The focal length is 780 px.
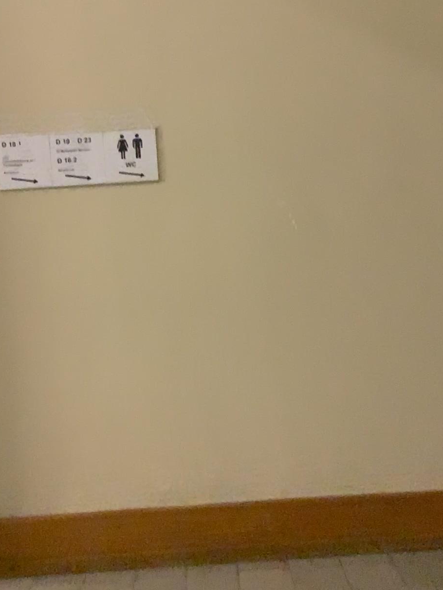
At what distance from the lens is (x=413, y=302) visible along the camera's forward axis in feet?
10.2

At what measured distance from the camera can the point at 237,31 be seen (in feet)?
9.72

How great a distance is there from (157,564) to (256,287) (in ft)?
3.85

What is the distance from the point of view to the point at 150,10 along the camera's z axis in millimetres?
2943

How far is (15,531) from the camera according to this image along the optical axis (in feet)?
10.4

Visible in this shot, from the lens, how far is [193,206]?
304 cm

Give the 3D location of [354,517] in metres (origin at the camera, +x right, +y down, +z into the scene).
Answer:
(0.53, 0.88, 3.17)

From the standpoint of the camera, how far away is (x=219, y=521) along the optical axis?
3.18 meters

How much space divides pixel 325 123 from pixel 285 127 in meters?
0.16

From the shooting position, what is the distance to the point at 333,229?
3.07 metres

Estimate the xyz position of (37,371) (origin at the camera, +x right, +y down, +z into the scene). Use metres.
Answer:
(-0.73, 0.30, 3.11)

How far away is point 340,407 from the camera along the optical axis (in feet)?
10.4

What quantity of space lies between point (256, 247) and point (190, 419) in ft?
2.42

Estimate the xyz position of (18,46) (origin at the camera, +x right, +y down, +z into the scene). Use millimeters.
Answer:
(-790, -966, 2944)

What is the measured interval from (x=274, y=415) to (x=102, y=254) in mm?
940

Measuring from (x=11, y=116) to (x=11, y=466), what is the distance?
139 centimetres

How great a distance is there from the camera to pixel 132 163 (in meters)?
3.01
